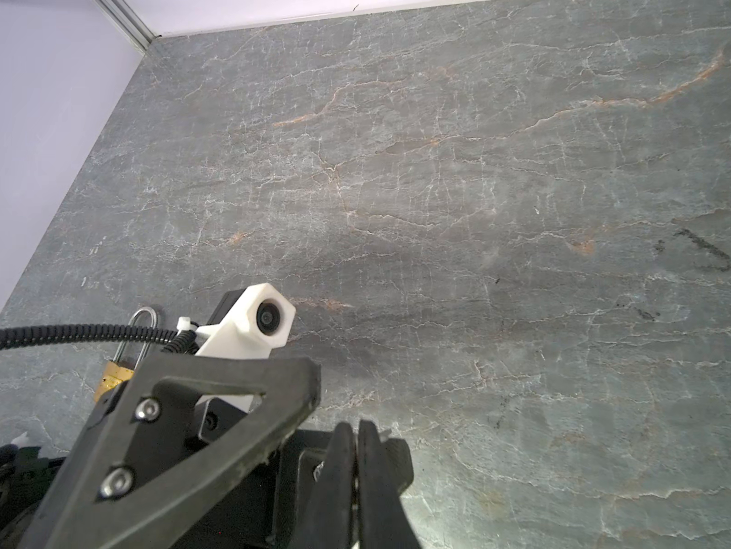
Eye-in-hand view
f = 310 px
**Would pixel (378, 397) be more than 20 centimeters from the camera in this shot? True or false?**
true

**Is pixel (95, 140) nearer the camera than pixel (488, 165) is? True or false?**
false

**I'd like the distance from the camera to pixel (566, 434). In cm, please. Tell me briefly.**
It's 24.6 centimeters away.

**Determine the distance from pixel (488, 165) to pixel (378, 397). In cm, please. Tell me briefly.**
That's roughly 24.7 centimeters.

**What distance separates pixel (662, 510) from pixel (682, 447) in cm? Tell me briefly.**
4.3 centimeters or so.

